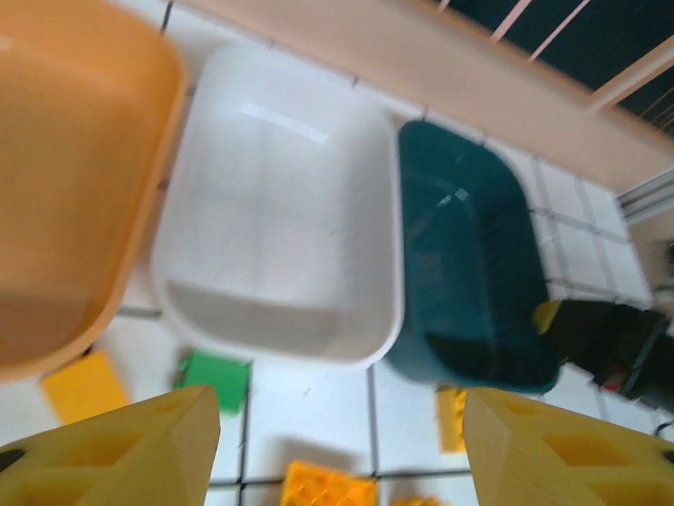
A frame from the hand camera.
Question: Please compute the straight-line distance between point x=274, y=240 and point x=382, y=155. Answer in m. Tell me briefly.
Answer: A string stretched from point x=274, y=240 to point x=382, y=155 would measure 0.116 m.

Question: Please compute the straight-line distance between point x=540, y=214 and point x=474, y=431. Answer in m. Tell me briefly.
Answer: A string stretched from point x=540, y=214 to point x=474, y=431 would measure 0.526 m.

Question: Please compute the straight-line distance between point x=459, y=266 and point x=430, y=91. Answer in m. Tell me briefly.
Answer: A string stretched from point x=459, y=266 to point x=430, y=91 would measure 0.213 m.

